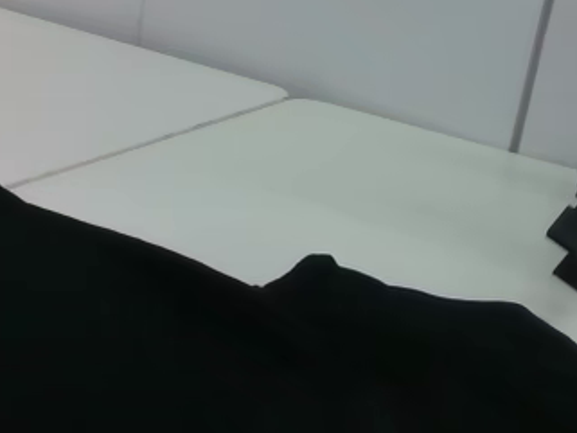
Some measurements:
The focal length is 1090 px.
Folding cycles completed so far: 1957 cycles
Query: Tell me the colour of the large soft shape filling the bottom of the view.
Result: The large soft shape at the bottom is black.
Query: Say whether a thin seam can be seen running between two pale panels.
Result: Yes, a thin seam runs between two pale panels.
Query: How much depth separates the spot @ (195,412) from the spot at pixel (547,20) (inches)?
Result: About 16.4 in.
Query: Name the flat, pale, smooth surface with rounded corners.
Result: A tabletop
Query: Which object, the spot at pixel (432,288) or the spot at pixel (326,45), has more distance to the camera?
Result: The spot at pixel (326,45).
Query: closest to cam between the spot at pixel (421,403) and the spot at pixel (471,268)?
Result: The spot at pixel (421,403).
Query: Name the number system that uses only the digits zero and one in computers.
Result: Binary
Query: What's the distance to the spot at pixel (556,182) from the camera position (inches)?
Result: About 32.0 in.
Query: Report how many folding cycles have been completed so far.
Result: 1957 folding cycles have been completed so far.
